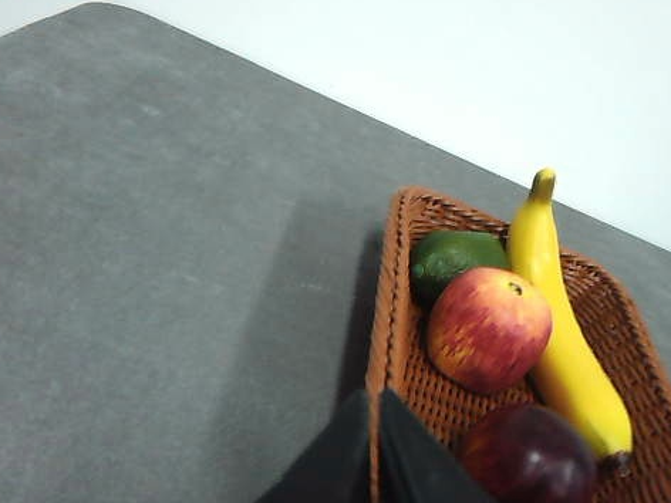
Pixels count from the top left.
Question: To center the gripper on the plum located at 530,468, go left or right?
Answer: right

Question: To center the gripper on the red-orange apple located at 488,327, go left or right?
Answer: right

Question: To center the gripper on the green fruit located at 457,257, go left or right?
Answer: right

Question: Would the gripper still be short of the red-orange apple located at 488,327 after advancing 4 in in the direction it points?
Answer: Yes.

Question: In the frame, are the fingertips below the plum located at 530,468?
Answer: No.

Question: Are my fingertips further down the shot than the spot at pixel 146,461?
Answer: No.

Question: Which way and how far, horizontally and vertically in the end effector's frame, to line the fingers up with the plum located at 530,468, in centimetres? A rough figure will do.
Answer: right by 7, down by 12

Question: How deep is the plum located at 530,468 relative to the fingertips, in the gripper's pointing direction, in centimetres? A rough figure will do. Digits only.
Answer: 13

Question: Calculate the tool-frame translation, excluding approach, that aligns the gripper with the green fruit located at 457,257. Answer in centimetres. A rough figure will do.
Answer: right by 5, down by 8

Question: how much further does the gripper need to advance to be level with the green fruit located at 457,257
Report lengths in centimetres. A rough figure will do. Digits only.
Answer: 29

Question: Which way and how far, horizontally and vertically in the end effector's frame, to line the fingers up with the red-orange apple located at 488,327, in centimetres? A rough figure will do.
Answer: right by 6, down by 9

